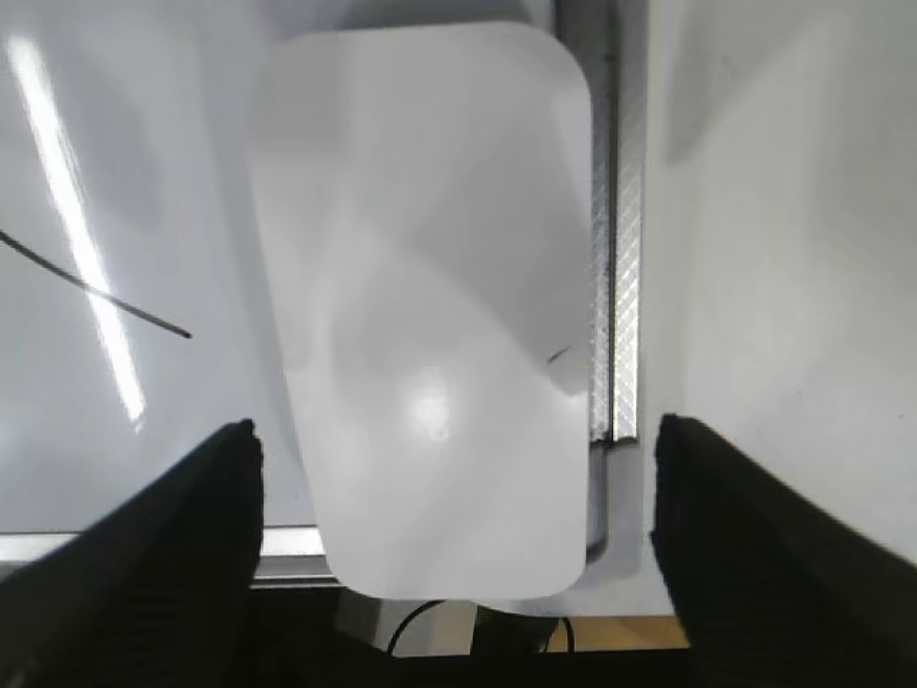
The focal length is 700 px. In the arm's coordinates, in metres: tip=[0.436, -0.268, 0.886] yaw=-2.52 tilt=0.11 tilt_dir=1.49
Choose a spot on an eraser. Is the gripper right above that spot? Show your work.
Eraser: at (429, 301)
Where the gripper would land: (460, 396)
Gap right in the image ≈ -0.006 m
Gap up in the image ≈ 0.019 m
Image right, in the arm's axes = (cos(yaw), sin(yaw)) = (cos(-2.52), sin(-2.52)) = (-0.813, -0.582)
Image up, in the arm's axes = (-sin(yaw), cos(yaw)) = (0.582, -0.813)
Move = gap right · image right + gap up · image up = -0.006 · (-0.813, -0.582) + 0.019 · (0.582, -0.813) = (0.016, -0.012) m
New position = tip + move = (0.436, -0.268) + (0.016, -0.012) = (0.452, -0.280) m
Length of the move = √(0.016² + (-0.012)²) = 0.02000 m
Lined up (within 0.02 m)? 0.02000 ≥ 0.02, so no
